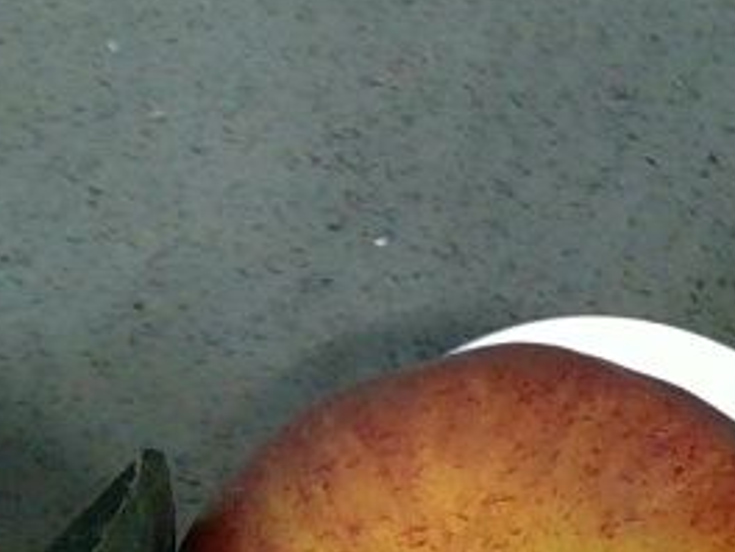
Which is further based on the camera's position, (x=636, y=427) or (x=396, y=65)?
(x=396, y=65)

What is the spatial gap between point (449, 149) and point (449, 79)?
24 mm

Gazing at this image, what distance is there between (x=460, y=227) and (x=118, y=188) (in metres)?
0.090

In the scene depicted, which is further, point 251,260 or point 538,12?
point 538,12

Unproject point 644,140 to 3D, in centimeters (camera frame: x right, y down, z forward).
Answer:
(7.7, -3.8, 30.6)

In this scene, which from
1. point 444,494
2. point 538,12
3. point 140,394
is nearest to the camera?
point 444,494

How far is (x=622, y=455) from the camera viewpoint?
8.8 cm

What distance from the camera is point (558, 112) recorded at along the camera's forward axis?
0.310 m

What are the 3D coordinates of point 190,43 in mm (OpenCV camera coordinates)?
(-50, -66, 317)

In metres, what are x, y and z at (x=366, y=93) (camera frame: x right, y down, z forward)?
(0.000, -0.051, 0.311)

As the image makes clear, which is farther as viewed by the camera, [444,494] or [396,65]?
[396,65]

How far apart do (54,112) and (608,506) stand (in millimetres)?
249

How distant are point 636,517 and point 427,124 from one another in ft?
0.751

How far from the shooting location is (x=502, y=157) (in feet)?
0.989

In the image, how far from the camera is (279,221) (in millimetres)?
289

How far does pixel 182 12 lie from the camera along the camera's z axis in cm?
32.3

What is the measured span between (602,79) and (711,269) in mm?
66

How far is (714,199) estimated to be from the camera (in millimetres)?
297

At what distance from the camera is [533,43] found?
0.322 metres

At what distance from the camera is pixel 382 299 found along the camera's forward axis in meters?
0.278

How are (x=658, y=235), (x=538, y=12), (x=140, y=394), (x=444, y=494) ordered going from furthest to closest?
(x=538, y=12) > (x=658, y=235) > (x=140, y=394) > (x=444, y=494)

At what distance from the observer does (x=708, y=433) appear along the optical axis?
0.092m

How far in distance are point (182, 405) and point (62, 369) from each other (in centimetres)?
3.0
